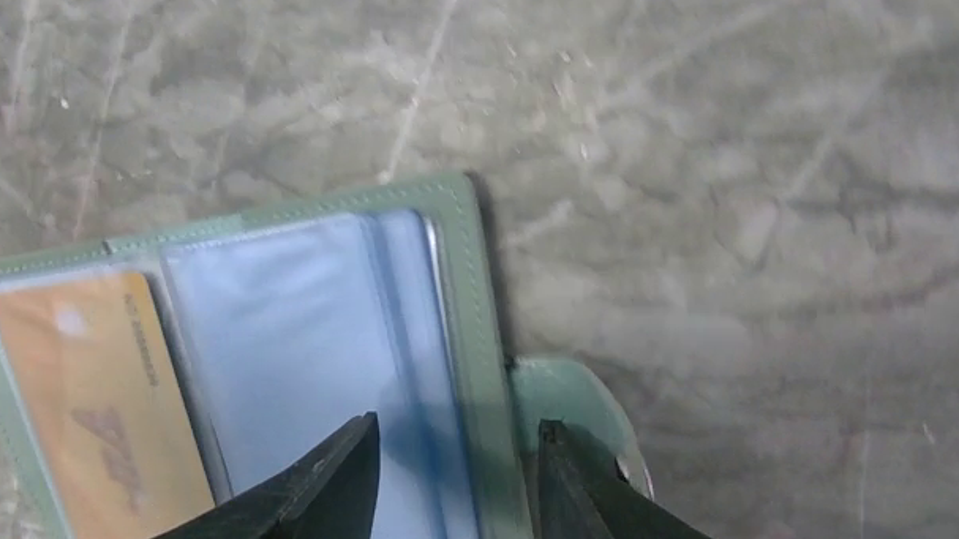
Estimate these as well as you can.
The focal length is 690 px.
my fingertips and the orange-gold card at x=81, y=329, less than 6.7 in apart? Yes.
